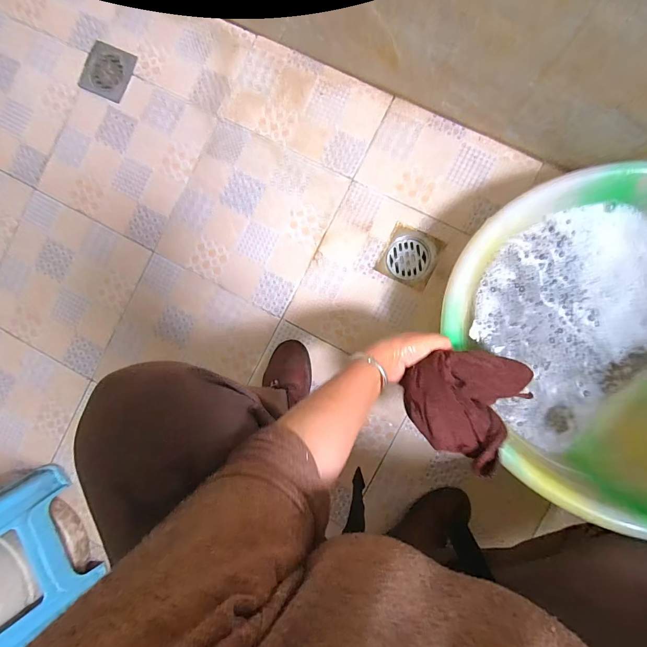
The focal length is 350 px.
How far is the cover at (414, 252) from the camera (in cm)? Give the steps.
Edges: (422, 231), (397, 281)
Physical span ≈ 10.6 cm
Apparent span = √((422 - 397)² + (281 - 231)²) = 56 px
Depth = focal length × physical span / apparent span = 350 × 10.6 / 56 = 66.2 cm
